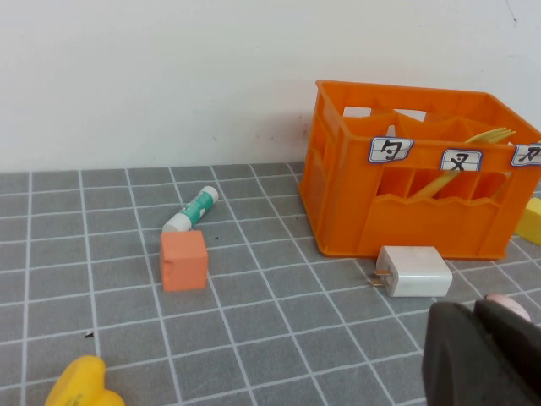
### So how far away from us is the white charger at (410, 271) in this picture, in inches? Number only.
18.2

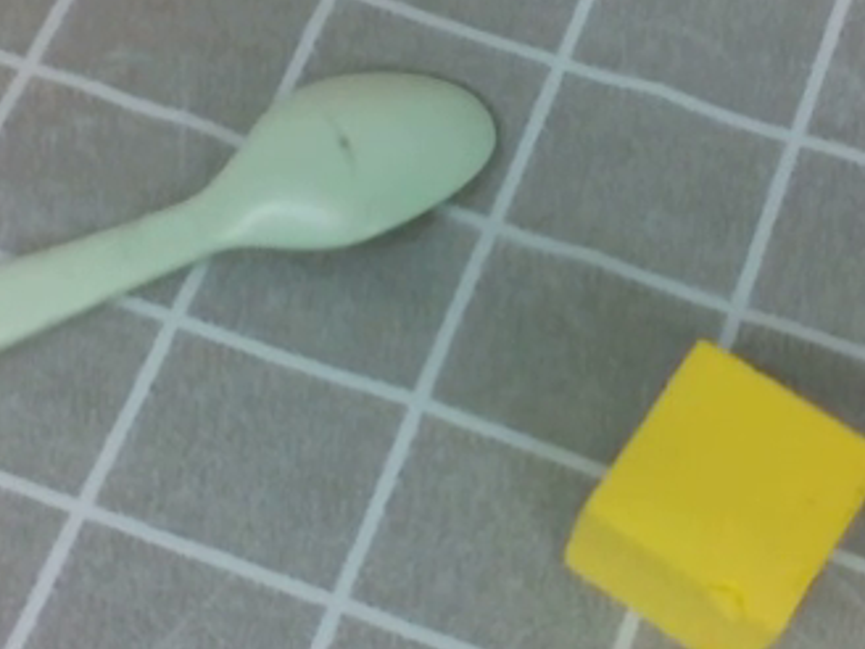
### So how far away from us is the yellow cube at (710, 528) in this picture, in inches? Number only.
9.7

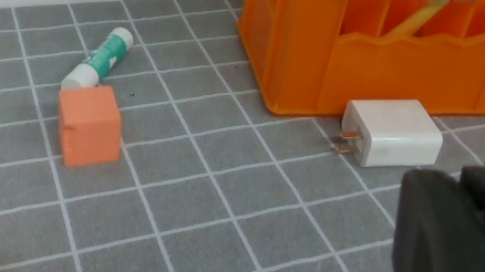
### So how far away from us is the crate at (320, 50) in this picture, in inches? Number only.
18.9

